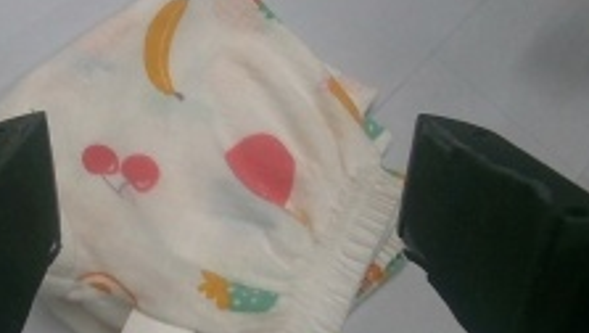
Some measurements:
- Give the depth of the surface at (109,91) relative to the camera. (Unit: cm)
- I'd estimate 21.5 centimetres.
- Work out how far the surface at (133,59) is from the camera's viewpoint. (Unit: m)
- It's about 0.224 metres away.
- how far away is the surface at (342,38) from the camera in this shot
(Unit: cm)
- Depth: 29.1 centimetres.
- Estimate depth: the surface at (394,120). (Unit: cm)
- Roughly 27.8 centimetres.
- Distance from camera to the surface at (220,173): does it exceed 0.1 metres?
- Yes.
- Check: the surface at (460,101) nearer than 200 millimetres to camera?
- No.
